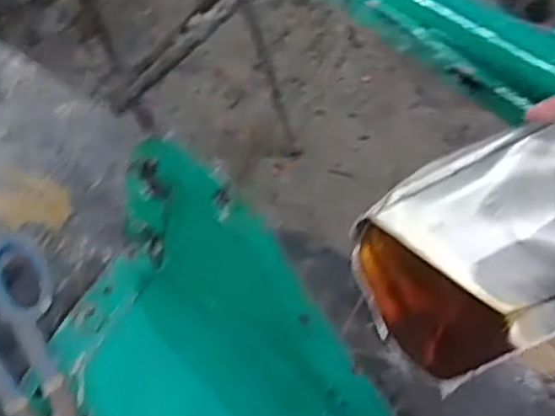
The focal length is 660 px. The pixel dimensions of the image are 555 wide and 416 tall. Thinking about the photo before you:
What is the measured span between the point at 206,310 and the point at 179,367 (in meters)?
0.052

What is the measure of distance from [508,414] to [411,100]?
56.99 inches

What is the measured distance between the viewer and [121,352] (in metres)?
0.481

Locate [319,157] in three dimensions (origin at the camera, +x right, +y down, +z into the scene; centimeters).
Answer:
(9.1, -11.8, 173.4)

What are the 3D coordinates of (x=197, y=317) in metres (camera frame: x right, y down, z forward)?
(-0.063, 0.087, 0.512)

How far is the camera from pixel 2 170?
557 millimetres

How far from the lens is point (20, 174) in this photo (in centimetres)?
55.8

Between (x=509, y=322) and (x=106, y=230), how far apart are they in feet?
1.023

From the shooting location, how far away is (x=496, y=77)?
0.889m

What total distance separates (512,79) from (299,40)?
1.124m

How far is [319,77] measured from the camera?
2014 millimetres

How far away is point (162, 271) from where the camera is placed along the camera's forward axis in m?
0.515

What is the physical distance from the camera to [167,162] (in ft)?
1.347

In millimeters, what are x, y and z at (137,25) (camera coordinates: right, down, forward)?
(-404, -508, 1919)

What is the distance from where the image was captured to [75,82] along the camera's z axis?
5.688ft

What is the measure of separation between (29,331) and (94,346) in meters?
0.051

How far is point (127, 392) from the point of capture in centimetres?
46.6
